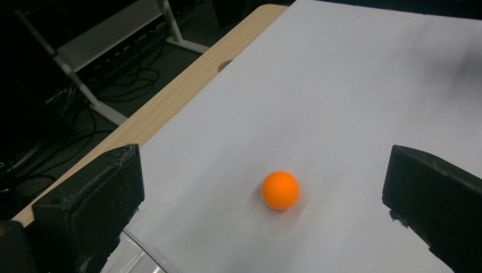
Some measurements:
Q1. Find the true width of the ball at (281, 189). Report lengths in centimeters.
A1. The ball at (281, 189): about 4.1 cm.

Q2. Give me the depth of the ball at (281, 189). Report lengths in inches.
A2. That's 9.9 in.

